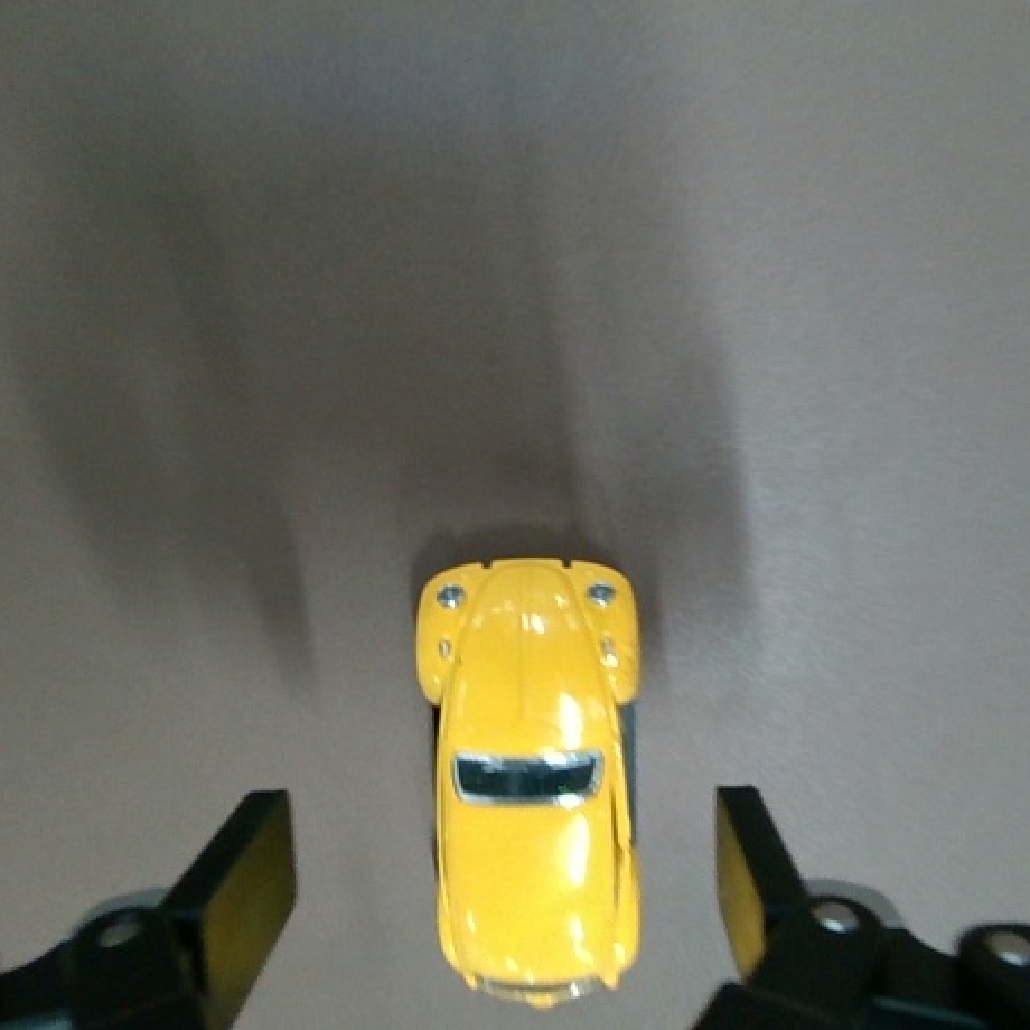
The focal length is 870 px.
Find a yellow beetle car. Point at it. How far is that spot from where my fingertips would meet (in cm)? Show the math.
Where the fingertips would meet: pixel (506, 811), depth ≈ 16.4 cm
Yellow beetle car: pixel (529, 654), depth ≈ 15.4 cm
Forward = object depth − fingertip depth = 15.4 − 16.4 = -1.0 cm
Right of the fingertips ≈ 0.5 cm
Down from the fingertips ≈ -3.1 cm
Distance = √(forward² + right² + down²) = √((-1.0)² + 0.5² + (-3.1)²) = 3.3 cm
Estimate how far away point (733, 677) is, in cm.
20.3
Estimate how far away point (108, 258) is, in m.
0.186
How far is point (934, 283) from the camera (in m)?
0.186
